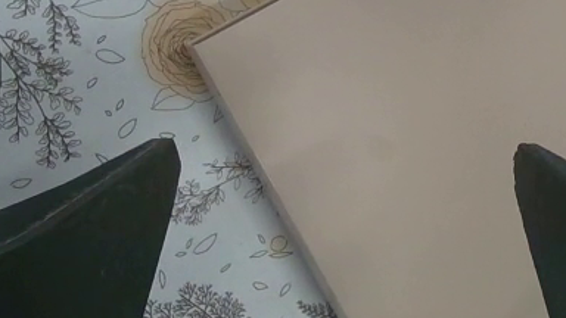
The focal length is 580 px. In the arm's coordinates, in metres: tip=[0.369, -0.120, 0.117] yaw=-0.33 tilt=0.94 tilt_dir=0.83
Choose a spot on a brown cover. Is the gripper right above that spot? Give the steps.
Brown cover: at (382, 90)
Spot straight below the gripper: (245, 123)
Offset right in the picture ≈ 0.061 m
Offset up in the picture ≈ 0.010 m
Picture right, in the arm's axes = (cos(yaw), sin(yaw)) = (cos(-0.33), sin(-0.33)) = (0.946, -0.324)
Picture up, in the arm's axes = (-sin(yaw), cos(yaw)) = (0.324, 0.946)
Move = offset right · picture right + offset up · picture up = 0.061 · (0.946, -0.324) + 0.010 · (0.324, 0.946) = (0.061, -0.010) m
New position = tip + move = (0.369, -0.120) + (0.061, -0.010) = (0.430, -0.130) m
Length of the move = √(0.061² + (-0.010)²) = 0.062 m
Lined up (within 0.02 m)? 0.062 ≥ 0.02, so no
